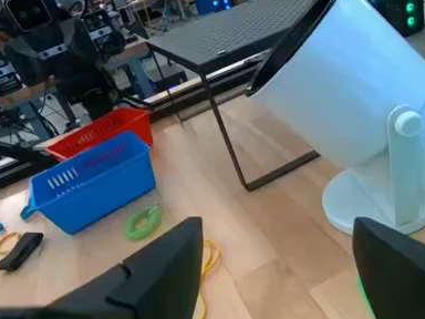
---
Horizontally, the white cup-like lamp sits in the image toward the right.
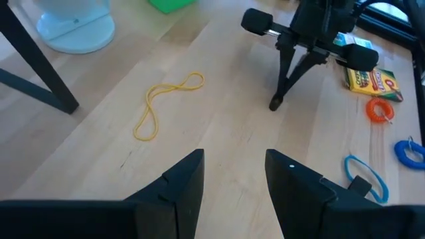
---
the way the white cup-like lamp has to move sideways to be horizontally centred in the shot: right.
